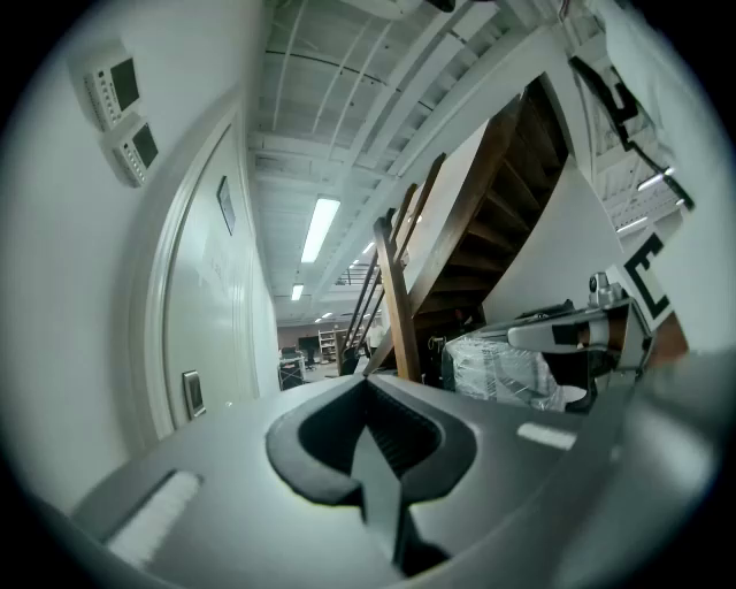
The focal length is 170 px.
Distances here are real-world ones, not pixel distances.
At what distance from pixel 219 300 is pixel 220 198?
0.38 m

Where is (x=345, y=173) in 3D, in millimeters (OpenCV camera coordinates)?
(-139, -834, 1054)

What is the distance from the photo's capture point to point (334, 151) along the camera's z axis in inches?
35.22

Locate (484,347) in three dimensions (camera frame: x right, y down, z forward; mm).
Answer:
(692, 315, 873)

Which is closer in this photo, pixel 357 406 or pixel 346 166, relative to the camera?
pixel 357 406

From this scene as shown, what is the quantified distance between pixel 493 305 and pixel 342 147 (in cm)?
228.8

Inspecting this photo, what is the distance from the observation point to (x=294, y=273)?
3.12 m

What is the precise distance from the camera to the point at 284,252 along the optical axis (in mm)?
2402

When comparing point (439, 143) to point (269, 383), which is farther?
point (269, 383)

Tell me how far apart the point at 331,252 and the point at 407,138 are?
193.0cm

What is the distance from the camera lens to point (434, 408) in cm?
6.5

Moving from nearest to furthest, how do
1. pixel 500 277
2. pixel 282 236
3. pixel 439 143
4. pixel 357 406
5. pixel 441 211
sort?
pixel 357 406
pixel 439 143
pixel 500 277
pixel 282 236
pixel 441 211

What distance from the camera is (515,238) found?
146.9 centimetres

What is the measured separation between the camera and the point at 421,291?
1.40 metres

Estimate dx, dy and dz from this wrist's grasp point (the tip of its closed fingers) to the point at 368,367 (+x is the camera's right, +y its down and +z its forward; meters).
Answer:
(0.032, 0.977, 2.210)

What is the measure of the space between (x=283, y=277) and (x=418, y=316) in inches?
99.69

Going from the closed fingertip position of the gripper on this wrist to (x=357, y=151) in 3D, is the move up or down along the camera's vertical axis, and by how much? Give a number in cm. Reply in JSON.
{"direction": "up", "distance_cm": 93.6}

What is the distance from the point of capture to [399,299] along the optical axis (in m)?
1.50

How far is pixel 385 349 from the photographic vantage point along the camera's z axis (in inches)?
74.57

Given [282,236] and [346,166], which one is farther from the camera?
[282,236]

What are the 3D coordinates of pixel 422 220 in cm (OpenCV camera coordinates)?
(91.5, -118.8, 260.2)

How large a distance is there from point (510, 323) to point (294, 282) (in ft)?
10.83

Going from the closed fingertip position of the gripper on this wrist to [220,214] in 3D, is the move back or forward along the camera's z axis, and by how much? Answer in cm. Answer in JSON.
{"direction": "forward", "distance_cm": 40.0}

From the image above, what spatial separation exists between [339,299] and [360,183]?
2648 mm

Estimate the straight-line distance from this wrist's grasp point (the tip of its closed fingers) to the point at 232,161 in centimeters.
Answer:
94.7

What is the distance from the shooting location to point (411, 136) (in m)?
1.04

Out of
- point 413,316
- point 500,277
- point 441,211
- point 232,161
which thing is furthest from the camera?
point 441,211
